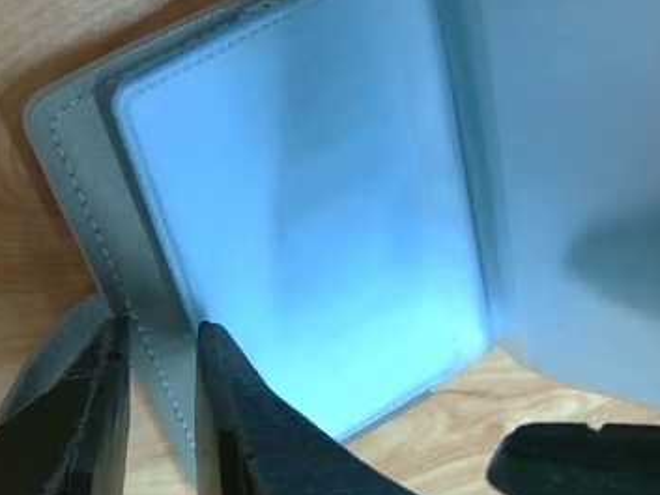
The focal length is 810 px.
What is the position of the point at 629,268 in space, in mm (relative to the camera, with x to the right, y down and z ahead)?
(53, 4, 160)

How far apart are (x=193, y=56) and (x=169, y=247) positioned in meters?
0.033

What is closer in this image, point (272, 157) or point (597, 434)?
point (597, 434)

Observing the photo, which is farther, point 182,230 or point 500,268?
point 500,268

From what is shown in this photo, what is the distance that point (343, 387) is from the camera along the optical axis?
17.4 cm

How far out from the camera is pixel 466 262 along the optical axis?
0.580 ft

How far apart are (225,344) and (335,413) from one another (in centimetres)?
5.5

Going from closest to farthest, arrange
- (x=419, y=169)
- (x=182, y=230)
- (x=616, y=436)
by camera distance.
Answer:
(x=616, y=436), (x=182, y=230), (x=419, y=169)

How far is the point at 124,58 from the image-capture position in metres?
0.128

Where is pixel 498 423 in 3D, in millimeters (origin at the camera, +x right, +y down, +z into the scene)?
(42, 46, 223)

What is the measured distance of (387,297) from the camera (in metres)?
0.170

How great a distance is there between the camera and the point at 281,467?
0.083 meters

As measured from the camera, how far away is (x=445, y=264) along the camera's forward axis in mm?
174

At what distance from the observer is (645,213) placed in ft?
0.497

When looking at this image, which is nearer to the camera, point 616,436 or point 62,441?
point 62,441

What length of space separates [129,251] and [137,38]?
0.036 m

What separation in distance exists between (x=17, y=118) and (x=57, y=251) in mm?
26

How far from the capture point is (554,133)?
0.154m

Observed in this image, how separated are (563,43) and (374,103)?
1.27 inches

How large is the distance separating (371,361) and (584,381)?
0.045 m

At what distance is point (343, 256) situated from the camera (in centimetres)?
15.9

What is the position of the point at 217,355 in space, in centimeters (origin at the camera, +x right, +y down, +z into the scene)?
(-1.7, 1.6, 12.1)

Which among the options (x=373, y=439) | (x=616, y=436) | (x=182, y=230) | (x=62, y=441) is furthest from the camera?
(x=373, y=439)
